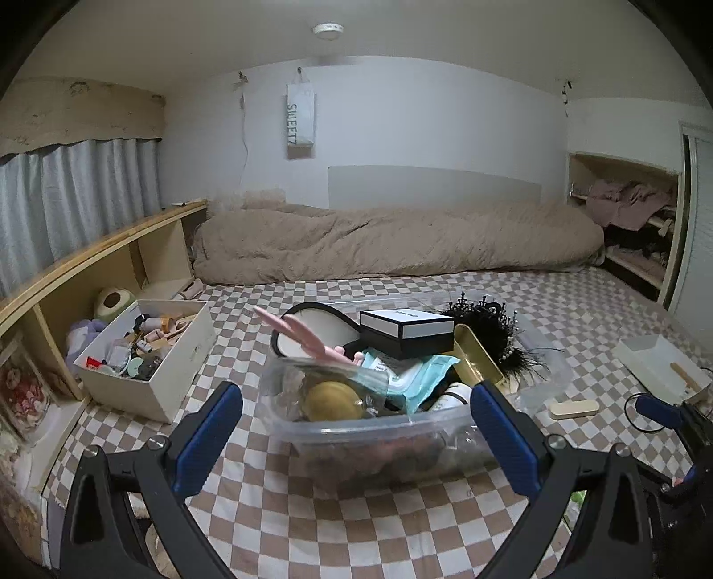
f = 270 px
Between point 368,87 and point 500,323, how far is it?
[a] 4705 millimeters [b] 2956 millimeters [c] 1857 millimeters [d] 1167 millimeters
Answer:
[d]
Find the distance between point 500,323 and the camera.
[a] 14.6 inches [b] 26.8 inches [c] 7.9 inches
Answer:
[a]
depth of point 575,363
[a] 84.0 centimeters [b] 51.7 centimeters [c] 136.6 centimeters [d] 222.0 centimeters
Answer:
[b]
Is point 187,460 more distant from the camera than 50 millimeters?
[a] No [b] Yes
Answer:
[b]
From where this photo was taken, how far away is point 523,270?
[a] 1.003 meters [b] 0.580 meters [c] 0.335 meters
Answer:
[a]
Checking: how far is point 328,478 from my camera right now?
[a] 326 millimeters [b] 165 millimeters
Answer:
[a]
